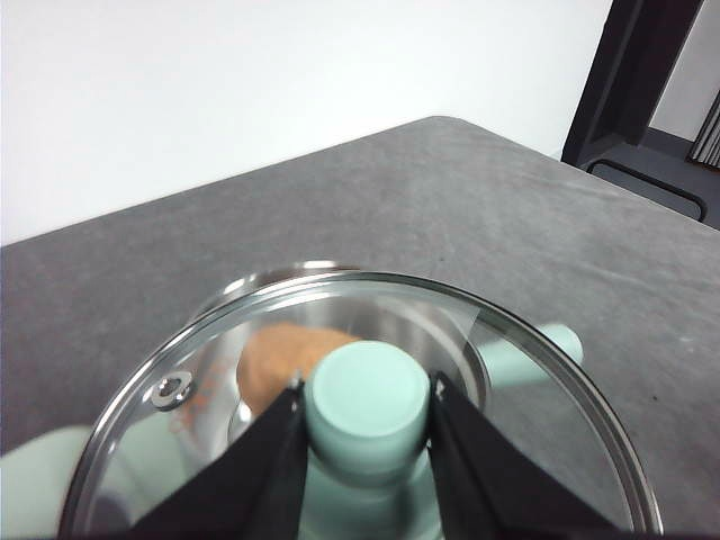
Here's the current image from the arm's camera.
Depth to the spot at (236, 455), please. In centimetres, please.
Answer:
8.6 centimetres
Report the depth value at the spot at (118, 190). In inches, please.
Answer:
22.6 inches
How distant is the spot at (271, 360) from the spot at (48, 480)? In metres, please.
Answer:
0.151 metres
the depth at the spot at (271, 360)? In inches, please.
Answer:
7.3 inches
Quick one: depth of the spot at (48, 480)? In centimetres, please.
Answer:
24.7 centimetres
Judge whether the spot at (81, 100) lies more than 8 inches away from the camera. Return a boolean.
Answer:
True
